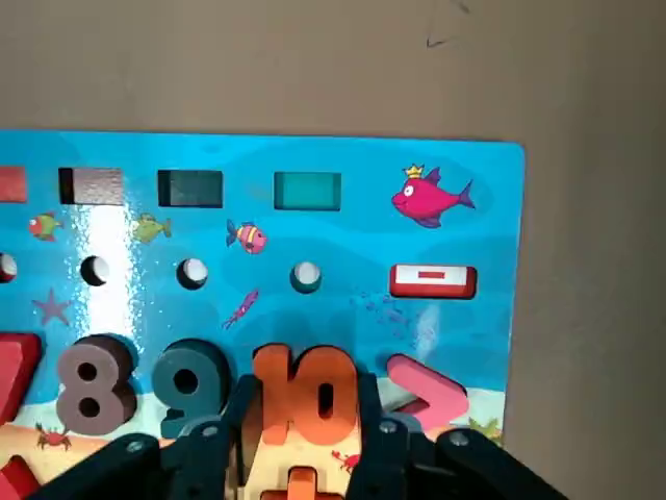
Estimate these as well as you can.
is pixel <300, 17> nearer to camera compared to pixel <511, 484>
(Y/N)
N
